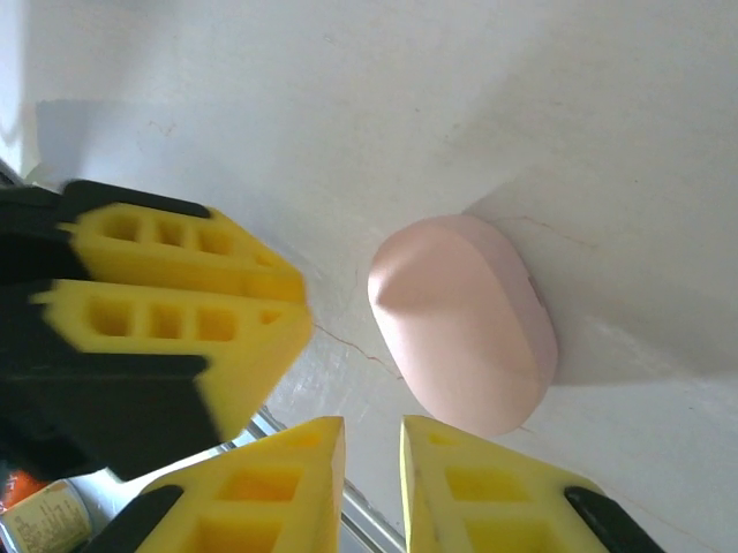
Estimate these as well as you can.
Any idea how wide the pink oval charging case is?
Answer:
approx. 4.2 cm
Find the distance between the pink oval charging case and the camera.
Answer:
approx. 11.0 cm
